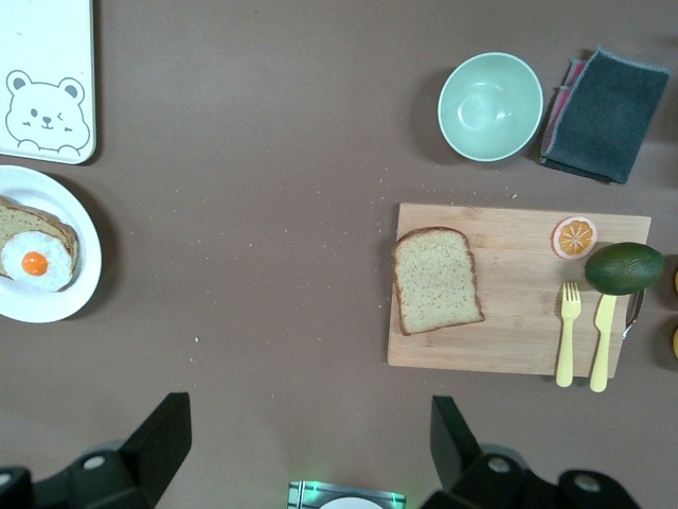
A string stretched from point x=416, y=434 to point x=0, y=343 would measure 0.68m.
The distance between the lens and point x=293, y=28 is 0.51m.
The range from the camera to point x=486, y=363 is 0.59m.
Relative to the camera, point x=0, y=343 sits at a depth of 0.65m.
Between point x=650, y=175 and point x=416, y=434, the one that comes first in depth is point x=650, y=175.
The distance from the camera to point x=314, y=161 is 0.55m.
